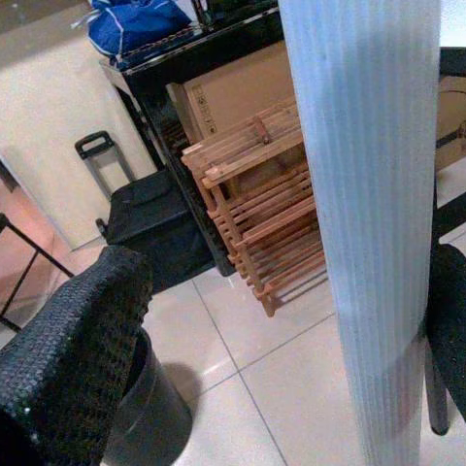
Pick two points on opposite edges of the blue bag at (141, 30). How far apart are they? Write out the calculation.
Real span ≈ 27.0 cm
Edges: (88, 30), (178, 30)
Span in the image = 178 - 88 = 90 px
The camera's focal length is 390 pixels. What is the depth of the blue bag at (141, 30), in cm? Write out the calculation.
Depth = focal length * real span / span in the image = 390 * 27.0 / 90 = 117.0 cm
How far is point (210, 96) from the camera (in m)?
1.029
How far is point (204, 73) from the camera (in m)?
0.996
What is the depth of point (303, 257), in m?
1.123
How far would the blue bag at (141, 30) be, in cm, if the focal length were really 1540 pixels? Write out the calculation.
Depth = focal length * real span / span in the image = 1540 * 27.0 / 90 = 462.0 cm
